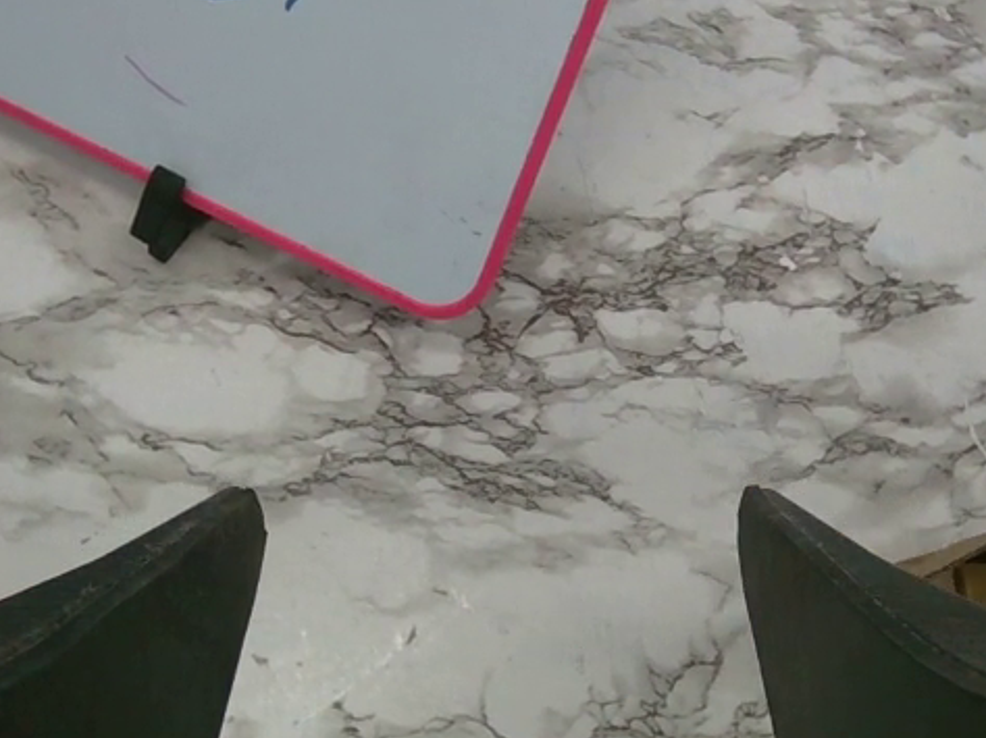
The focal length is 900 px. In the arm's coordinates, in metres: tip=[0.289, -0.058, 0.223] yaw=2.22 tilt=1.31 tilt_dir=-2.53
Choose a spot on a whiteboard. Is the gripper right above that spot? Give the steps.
Whiteboard: pixel (308, 40)
Where the gripper would land: (442, 678)
Error right in the image: about -0.060 m
Error up in the image: about 0.210 m
Image right, in the arm's axes = (cos(yaw), sin(yaw)) = (cos(2.22), sin(2.22)) = (-0.605, 0.797)
Image up, in the arm's axes = (-sin(yaw), cos(yaw)) = (-0.797, -0.605)
Move = error right * image right + error up * image up = -0.060 * (-0.605, 0.797) + 0.210 * (-0.797, -0.605) = (-0.131, -0.175) m
Goal = tip + move = (0.289, -0.058) + (-0.131, -0.175) = (0.158, -0.233) m
Length of the move = sqrt((-0.131)^2 + (-0.175)^2) = 0.219 m
Lined up (within 0.02 m)? 0.219 >= 0.02, so no
